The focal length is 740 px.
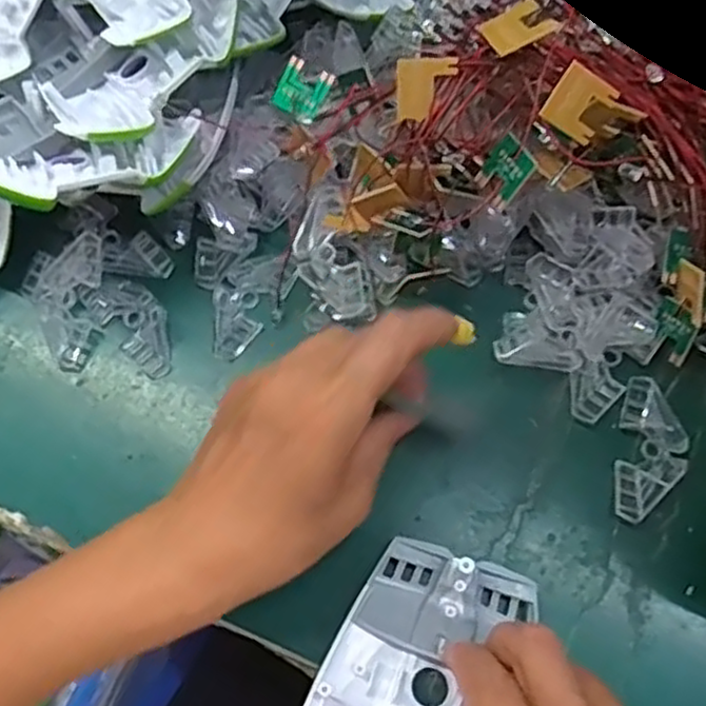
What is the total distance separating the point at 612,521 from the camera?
34.1 cm

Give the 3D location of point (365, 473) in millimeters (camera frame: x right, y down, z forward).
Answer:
(5, 50, 309)

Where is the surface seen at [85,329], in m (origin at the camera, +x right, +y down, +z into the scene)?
(-0.137, -0.012, 0.380)

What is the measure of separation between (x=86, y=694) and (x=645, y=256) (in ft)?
1.159

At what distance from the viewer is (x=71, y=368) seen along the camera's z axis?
1.227 ft

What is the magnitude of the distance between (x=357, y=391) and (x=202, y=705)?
322 millimetres

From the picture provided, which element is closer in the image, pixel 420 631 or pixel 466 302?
pixel 420 631

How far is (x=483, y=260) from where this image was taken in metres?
0.382

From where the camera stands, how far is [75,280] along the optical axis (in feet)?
1.238

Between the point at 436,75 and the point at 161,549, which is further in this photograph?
the point at 436,75

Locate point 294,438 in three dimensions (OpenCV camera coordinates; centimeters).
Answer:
(-2.1, 3.1, 27.1)

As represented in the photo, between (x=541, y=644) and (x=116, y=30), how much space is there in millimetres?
314

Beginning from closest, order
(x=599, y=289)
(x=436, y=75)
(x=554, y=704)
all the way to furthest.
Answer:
(x=554, y=704) < (x=436, y=75) < (x=599, y=289)

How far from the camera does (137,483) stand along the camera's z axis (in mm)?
356

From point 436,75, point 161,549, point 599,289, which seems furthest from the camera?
point 599,289

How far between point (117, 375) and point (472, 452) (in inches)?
7.15

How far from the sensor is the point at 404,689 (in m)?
0.315

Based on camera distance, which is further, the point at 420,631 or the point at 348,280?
the point at 348,280

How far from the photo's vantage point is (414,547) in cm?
33.3

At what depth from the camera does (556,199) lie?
1.179ft

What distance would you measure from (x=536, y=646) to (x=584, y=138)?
0.202m

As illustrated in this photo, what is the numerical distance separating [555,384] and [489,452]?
0.047 m

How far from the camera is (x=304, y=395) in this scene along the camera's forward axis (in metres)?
0.274
